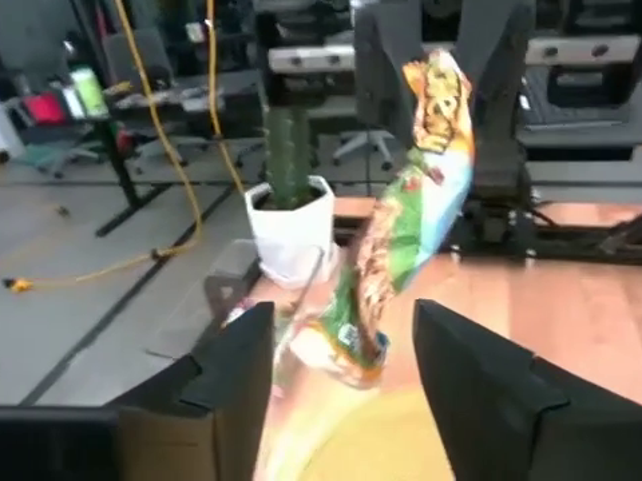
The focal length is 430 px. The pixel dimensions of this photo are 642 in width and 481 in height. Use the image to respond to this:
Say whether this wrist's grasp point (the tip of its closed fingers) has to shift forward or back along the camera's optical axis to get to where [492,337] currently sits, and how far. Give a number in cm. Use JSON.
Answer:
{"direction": "back", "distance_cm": 2.6}

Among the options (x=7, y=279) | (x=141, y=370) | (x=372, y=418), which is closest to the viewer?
(x=372, y=418)

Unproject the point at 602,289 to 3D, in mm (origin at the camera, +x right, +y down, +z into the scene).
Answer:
(391, 68, 623)

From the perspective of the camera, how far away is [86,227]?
10.495 ft

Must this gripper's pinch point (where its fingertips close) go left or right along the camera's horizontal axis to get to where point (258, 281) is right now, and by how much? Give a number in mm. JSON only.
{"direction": "left", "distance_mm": 110}

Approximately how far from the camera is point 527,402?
59mm

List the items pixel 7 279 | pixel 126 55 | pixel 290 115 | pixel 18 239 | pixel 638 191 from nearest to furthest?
pixel 290 115, pixel 638 191, pixel 7 279, pixel 18 239, pixel 126 55

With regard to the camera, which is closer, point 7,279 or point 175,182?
point 7,279

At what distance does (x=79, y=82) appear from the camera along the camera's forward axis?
239.0 centimetres

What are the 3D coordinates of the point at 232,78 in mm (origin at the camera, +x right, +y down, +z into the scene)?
(-504, -915, 2413)

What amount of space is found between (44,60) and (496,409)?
5.277 m

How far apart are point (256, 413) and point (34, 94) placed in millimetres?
3106

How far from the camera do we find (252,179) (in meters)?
3.381

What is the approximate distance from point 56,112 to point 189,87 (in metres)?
0.876

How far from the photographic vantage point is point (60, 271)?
2686 mm

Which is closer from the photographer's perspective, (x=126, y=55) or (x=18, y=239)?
(x=18, y=239)

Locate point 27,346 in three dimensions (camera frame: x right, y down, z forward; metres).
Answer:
(-1.499, 0.543, 2.095)

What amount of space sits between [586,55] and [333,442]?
423 mm

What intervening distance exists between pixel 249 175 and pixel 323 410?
308.6cm

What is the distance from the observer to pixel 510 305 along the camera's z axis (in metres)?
0.619

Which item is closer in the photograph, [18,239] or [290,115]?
[290,115]

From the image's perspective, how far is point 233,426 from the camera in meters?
0.068

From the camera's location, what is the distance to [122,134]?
4152 mm

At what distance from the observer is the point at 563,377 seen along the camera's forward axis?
6.8 cm

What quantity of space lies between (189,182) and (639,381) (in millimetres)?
3515

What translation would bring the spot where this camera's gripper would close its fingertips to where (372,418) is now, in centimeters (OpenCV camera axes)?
(5.5, 18.4, 38.6)

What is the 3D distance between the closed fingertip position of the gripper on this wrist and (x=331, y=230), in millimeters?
580
